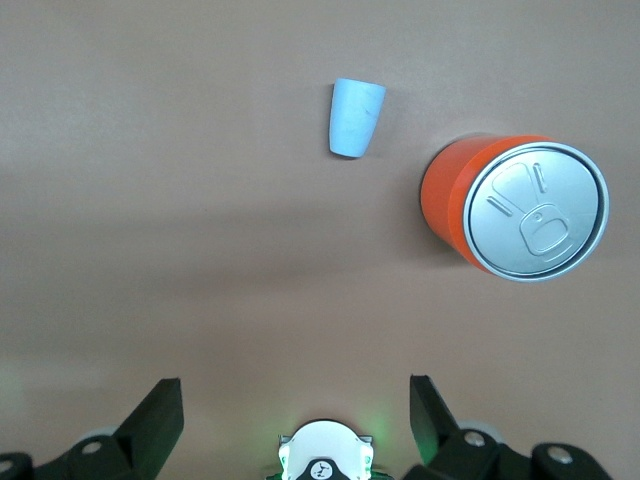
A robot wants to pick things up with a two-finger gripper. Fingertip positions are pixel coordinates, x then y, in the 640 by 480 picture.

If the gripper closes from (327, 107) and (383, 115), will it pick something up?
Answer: Yes

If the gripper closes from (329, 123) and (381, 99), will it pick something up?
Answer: No

